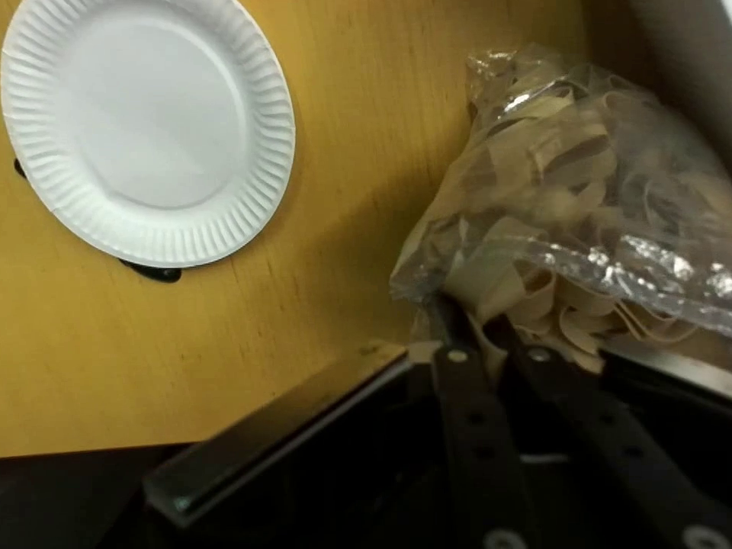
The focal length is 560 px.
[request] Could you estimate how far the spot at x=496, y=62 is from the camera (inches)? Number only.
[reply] 14.1
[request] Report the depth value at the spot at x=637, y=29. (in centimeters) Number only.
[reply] 34.1
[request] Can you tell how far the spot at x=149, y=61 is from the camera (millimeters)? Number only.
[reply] 398
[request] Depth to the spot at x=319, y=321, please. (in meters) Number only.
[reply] 0.457
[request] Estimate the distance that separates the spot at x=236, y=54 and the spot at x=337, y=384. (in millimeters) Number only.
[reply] 329
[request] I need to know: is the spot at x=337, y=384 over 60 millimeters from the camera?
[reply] Yes
